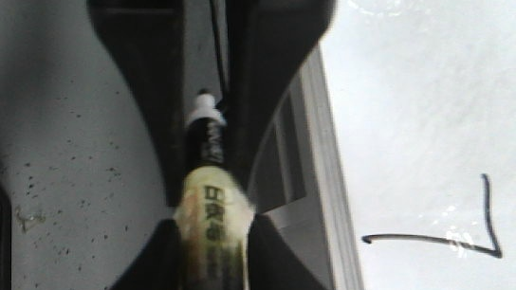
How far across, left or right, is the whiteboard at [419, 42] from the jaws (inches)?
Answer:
5.4 in right, more or less.
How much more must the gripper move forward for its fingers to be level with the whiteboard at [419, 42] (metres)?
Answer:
Roughly 0.209 m ahead of the tips.
